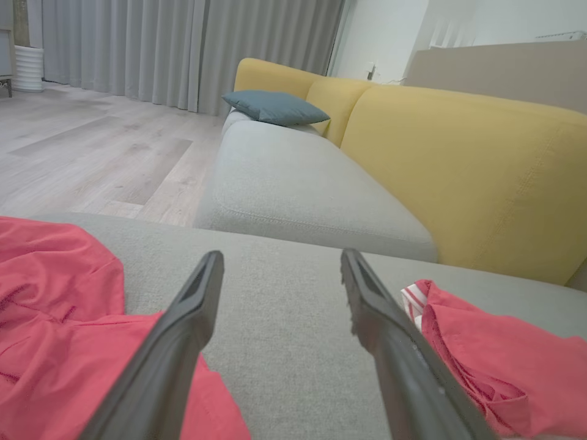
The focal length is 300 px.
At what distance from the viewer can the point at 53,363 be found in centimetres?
17.0

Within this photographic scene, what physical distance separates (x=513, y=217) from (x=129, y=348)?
0.718 m

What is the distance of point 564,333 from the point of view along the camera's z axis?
38.4 cm

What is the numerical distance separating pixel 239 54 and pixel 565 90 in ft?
10.330

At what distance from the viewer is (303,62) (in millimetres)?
3418

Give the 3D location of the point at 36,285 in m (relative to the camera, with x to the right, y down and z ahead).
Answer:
(-0.196, 0.050, 0.211)

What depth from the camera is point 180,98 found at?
3.367 meters

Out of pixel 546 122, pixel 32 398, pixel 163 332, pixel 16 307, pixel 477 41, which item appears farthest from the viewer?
pixel 477 41

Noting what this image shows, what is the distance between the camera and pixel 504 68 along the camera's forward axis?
1079mm

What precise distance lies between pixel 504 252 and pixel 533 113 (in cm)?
29.9

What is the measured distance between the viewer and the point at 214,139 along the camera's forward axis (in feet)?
8.243

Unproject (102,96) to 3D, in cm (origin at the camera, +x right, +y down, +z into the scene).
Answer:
(-197.1, -127.6, 300.3)

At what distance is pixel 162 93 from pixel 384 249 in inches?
136.22

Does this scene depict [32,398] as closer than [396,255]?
Yes

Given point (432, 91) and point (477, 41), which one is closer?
point (432, 91)

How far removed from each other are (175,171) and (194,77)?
216.0 centimetres

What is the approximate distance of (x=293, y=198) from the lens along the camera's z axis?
2.194 ft

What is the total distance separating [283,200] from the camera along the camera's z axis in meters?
0.655

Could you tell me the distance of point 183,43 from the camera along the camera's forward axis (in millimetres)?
3140

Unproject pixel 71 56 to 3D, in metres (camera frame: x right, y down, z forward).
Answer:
(-2.338, -1.735, 3.032)

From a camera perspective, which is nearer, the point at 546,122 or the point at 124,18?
the point at 546,122

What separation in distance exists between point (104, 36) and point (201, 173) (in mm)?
2537

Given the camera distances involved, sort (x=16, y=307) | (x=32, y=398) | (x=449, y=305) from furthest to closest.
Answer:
(x=449, y=305) → (x=16, y=307) → (x=32, y=398)
